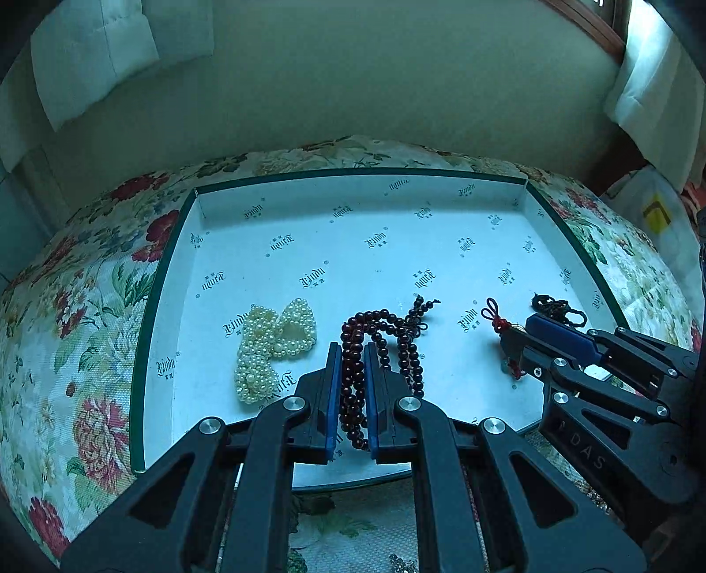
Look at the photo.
[request] What's the distance from my viewpoint to point [172, 165]? Measure in inches. Leave out the unit.
[reply] 13.5
[request] Of point [461, 107] and point [252, 219], which is a longer way from the camera?
[reply] point [461, 107]
[request] Find the distance between point [559, 302] and the camera. Measure in inches. Leave out the unit.
[reply] 6.4
[request] Quick one: depth of point [347, 110]? Measure in inches. Leave out the unit.
[reply] 14.1
[request] Determine whether point [373, 498] or point [279, 199] is closer to the camera.
[reply] point [373, 498]
